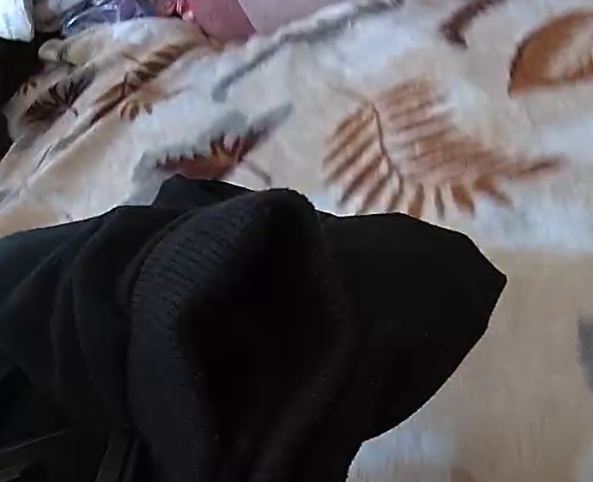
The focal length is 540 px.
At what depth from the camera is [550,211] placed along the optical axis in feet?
0.873

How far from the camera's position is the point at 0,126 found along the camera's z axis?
0.668 metres

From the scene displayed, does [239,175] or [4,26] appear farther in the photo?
[4,26]

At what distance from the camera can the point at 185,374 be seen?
0.292ft

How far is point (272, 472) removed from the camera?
0.085 metres

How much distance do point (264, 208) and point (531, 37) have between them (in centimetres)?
37.9

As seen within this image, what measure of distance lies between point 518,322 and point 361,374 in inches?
6.72

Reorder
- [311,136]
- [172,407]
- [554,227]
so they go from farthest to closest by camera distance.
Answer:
[311,136] > [554,227] > [172,407]

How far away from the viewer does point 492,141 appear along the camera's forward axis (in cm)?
31.6

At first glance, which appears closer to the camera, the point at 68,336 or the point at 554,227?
the point at 68,336

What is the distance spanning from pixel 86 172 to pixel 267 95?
7.52 inches

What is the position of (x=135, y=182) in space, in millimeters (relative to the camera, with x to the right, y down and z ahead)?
(-138, -53, 449)

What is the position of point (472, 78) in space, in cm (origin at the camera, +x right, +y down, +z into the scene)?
(13.2, -12.1, 36.6)

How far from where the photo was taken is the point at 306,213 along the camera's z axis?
99mm

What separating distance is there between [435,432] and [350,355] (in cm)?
14.8

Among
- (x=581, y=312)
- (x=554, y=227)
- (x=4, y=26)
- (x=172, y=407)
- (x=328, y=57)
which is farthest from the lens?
(x=4, y=26)

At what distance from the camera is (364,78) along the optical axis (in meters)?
0.418

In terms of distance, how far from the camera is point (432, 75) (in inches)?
15.17

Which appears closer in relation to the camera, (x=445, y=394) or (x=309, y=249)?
(x=309, y=249)

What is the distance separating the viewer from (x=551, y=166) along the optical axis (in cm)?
28.6

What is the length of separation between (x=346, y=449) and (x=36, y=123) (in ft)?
2.231

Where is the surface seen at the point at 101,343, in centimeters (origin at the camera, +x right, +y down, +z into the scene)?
(-3.7, 1.9, 9.6)

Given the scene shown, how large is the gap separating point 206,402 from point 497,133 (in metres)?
0.290
